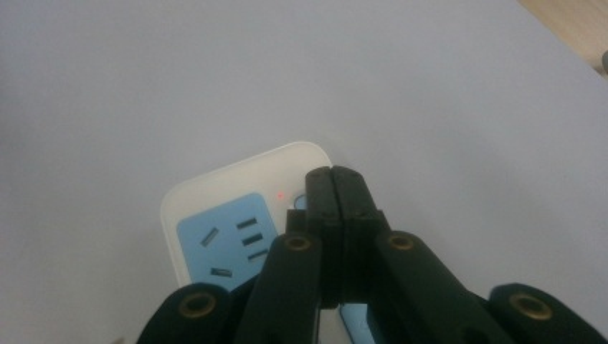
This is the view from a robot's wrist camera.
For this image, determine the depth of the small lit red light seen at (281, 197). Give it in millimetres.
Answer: 125 mm
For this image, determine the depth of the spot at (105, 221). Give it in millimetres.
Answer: 146 mm
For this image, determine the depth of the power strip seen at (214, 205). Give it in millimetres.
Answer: 122 mm
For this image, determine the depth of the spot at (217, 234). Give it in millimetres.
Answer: 118 mm
